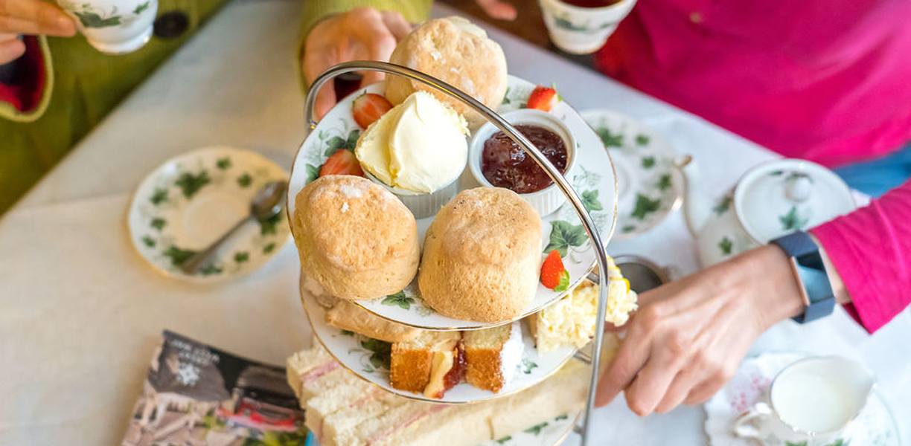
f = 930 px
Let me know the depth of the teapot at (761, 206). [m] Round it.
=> It's 0.70 meters away.
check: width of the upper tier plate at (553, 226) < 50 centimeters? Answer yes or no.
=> Yes
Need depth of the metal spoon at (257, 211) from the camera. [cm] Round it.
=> 81 centimeters from the camera.
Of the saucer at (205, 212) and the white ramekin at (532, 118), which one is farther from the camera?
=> The saucer is deeper.
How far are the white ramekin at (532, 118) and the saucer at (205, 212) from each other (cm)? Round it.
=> Somewhere around 39 centimeters.
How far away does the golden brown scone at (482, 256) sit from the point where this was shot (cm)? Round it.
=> It's 50 centimeters away.
